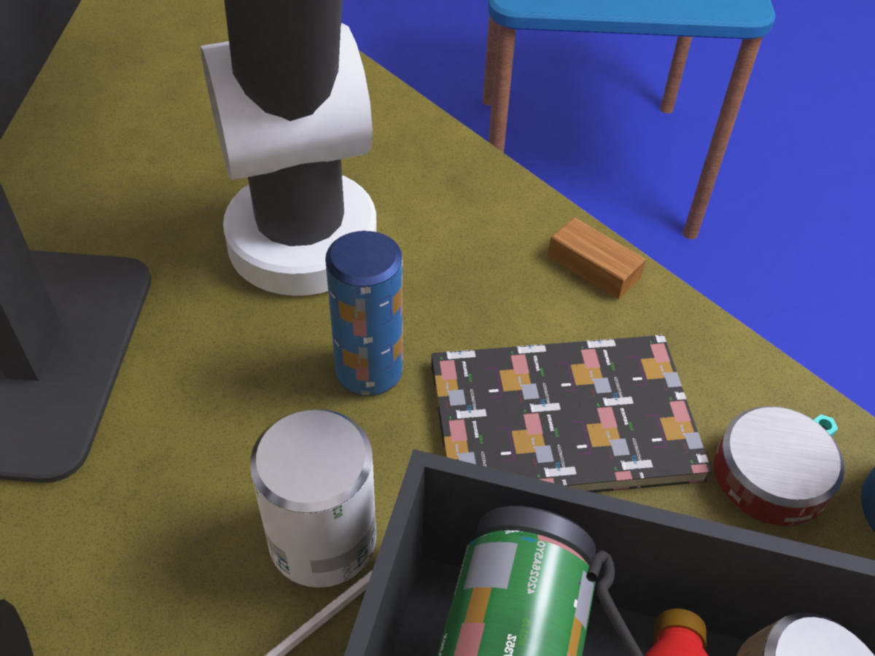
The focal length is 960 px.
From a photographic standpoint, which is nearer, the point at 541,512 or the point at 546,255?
the point at 541,512

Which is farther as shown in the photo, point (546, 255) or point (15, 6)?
point (546, 255)

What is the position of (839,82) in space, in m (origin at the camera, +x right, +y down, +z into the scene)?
(0.894, -0.545, 2.125)

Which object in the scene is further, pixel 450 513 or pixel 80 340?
pixel 80 340

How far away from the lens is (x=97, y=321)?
771 millimetres

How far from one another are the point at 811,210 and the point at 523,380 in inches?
52.12

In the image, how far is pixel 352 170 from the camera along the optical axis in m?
0.912

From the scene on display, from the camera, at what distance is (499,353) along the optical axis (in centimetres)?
75.5

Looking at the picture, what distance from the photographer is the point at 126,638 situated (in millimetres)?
615

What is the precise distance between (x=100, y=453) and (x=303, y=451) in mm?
209

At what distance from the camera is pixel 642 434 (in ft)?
2.328

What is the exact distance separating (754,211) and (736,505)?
1.283m

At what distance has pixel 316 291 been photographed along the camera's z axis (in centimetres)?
80.3

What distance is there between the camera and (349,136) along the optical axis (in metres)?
0.712

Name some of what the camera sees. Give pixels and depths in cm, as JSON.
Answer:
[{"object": "book", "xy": [572, 413], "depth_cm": 72.0}]

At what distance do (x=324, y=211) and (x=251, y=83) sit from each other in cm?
14.6

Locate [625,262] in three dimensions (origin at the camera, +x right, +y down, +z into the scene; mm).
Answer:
(159, -56, 807)

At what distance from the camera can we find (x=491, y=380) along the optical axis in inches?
29.06
